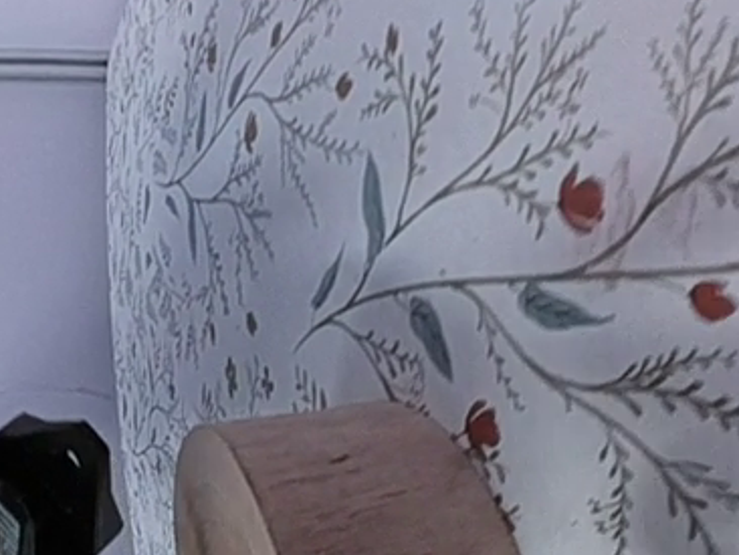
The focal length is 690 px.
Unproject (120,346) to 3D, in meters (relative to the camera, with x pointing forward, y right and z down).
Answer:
(0.589, -0.224, 0.060)

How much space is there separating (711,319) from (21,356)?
0.694 m

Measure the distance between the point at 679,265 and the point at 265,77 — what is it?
0.616 ft

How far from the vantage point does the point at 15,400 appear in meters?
0.638

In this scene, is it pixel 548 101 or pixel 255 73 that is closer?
pixel 548 101

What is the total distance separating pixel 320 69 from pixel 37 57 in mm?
610

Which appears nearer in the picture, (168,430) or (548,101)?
(548,101)

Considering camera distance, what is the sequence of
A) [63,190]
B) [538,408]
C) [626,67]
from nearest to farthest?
[626,67]
[538,408]
[63,190]

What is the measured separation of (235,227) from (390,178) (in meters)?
0.126

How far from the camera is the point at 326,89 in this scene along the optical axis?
0.663 ft

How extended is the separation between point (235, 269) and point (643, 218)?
0.205m

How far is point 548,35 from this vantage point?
119 mm

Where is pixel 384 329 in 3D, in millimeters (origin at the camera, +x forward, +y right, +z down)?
(176, 4, 13)

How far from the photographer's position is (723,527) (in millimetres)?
88

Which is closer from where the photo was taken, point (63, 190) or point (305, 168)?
point (305, 168)

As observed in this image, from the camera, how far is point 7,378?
2.091 ft

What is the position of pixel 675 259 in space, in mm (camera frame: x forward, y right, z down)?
(98, 46, -3)

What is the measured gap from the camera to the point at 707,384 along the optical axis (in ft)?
0.303

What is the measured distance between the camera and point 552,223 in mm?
121

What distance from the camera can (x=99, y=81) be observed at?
718 millimetres

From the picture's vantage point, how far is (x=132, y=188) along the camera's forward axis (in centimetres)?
50.5

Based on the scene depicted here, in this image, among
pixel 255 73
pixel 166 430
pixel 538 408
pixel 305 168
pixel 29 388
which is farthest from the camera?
pixel 29 388

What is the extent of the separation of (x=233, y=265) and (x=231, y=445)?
6.10 inches
